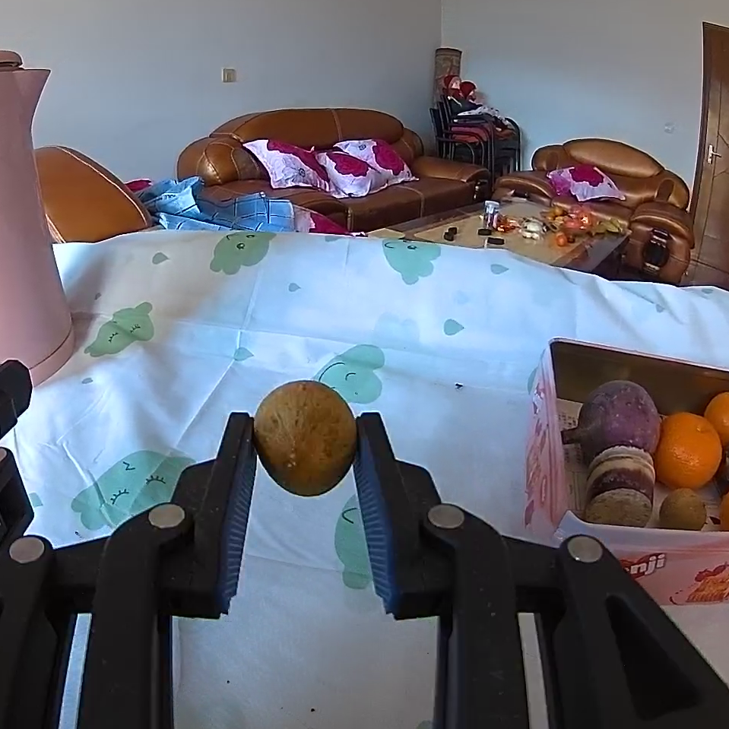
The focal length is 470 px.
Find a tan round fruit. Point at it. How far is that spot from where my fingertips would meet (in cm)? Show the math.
Where the fingertips would meet: pixel (304, 434), depth ≈ 12.9 cm
Tan round fruit: pixel (305, 435), depth ≈ 10.7 cm
Forward = object depth - fingertip depth = 10.7 - 12.9 = -2.2 cm
Right of the fingertips ≈ 0.0 cm
Down from the fingertips ≈ -0.6 cm
Distance = sqrt(forward^2 + right^2 + down^2) = sqrt((-2.2)^2 + 0.0^2 + (-0.6)^2) = 2.3 cm
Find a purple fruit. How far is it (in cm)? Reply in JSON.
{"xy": [618, 415], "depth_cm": 19.2}
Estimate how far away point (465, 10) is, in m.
3.747
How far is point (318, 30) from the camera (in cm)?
303.6
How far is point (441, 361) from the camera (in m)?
0.312
